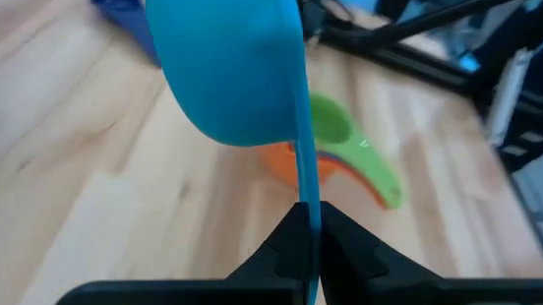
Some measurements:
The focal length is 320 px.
Input: How far away does pixel column 174, row 275 sit from the point where this was shot? Write numbers in words.
Output: twenty-two centimetres
Input: How far away does pixel column 354, row 254 sit from the point where this was shot? Write numbers in words.
Output: seven centimetres
Input: How far away does pixel column 114, row 260 sit from the point where this was shot? Write numbers in words.
Output: twenty-two centimetres
Input: How far away does pixel column 415, row 51 sit from the point where this was shot? Write numbers in words.
Output: fifty-three centimetres
Input: How far away does pixel column 531, row 159 sit from the point where this was shot? Write numbers in words.
Output: sixty-four centimetres
Input: How far away does pixel column 103, row 106 sit from the point where this was shot? Write numbers in words.
Output: twenty-nine centimetres
